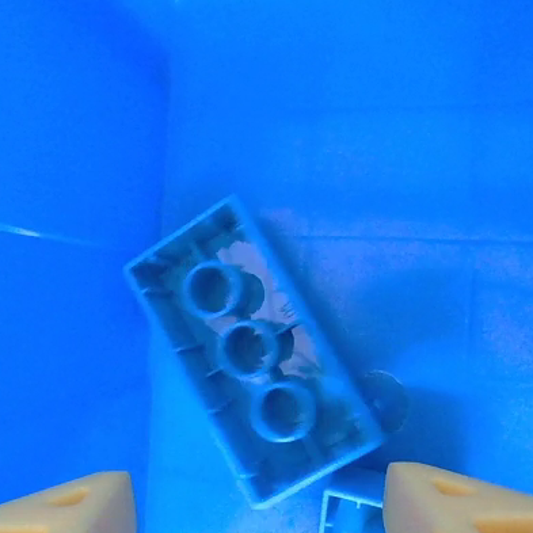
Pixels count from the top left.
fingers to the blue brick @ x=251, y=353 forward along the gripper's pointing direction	3.4 cm
